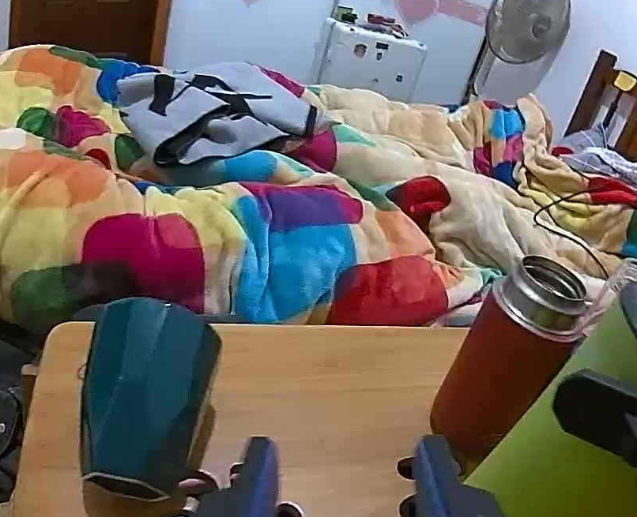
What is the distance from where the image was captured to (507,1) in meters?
1.52

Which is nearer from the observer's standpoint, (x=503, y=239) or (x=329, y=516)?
(x=329, y=516)

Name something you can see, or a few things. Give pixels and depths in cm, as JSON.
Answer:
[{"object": "green cup", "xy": [555, 473], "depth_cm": 12.4}, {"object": "red open flask", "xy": [499, 362], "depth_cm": 24.9}, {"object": "wooden table", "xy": [318, 387], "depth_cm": 31.5}, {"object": "dark teal faceted cup", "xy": [145, 402], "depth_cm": 20.4}, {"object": "colourful blanket", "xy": [224, 212], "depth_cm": 53.1}]

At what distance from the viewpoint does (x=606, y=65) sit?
1.46 meters

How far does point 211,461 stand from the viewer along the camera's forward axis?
24.9 centimetres

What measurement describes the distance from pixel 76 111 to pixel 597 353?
94.3 centimetres

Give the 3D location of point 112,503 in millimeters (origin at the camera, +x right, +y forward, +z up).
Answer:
(-109, 212, -122)

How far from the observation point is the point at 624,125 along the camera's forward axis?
140.2 centimetres

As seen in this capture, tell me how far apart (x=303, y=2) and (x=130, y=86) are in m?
1.45

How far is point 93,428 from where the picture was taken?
196 millimetres

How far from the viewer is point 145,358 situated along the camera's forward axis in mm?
215

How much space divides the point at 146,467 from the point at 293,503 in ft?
0.28

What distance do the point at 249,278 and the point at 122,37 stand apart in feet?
7.88

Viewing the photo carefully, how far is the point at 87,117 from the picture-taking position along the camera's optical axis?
2.744 feet

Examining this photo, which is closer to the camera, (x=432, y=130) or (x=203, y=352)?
(x=203, y=352)

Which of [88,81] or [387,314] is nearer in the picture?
[387,314]

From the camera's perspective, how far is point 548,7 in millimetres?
1568

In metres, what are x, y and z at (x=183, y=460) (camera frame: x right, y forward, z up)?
(-0.067, 0.214, -0.095)
